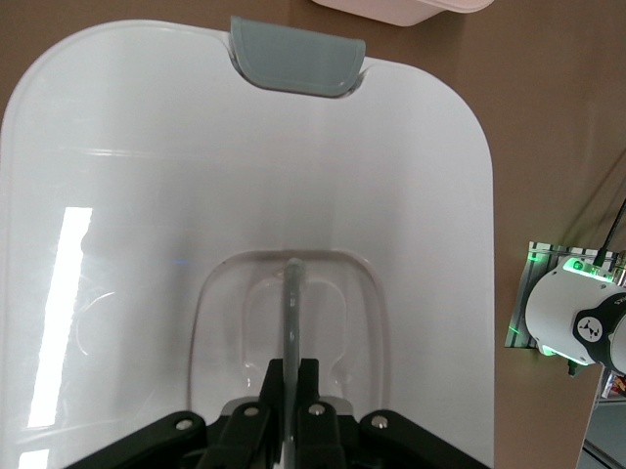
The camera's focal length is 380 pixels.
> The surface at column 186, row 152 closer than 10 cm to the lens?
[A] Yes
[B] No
B
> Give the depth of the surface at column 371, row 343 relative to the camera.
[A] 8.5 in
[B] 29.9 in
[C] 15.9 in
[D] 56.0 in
A
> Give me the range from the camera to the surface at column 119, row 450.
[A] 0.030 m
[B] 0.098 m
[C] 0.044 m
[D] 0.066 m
B
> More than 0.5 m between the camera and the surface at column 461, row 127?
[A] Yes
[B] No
B
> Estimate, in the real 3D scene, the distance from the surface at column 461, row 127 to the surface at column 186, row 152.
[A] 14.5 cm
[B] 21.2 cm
A
